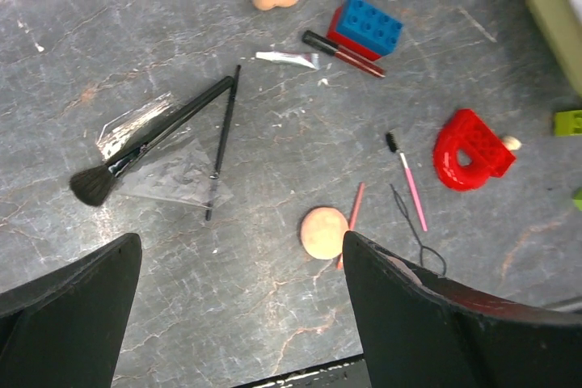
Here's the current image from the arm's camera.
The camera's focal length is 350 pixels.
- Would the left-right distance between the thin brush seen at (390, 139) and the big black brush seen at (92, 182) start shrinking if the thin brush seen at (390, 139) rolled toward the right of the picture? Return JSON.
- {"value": "no"}
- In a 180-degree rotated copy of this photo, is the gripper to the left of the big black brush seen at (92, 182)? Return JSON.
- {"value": "yes"}
